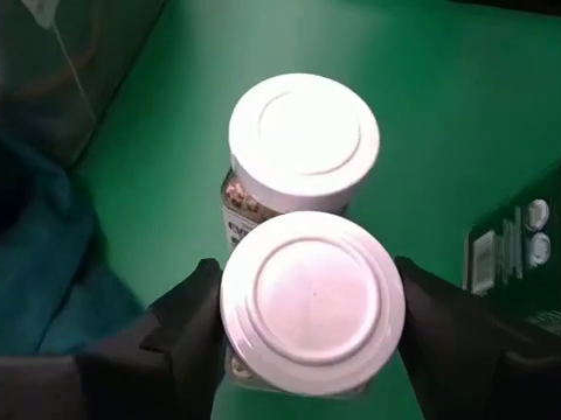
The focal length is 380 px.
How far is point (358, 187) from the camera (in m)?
0.107
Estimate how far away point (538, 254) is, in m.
0.149
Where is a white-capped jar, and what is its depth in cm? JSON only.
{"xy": [311, 292], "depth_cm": 8.8}
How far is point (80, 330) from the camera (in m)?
0.151
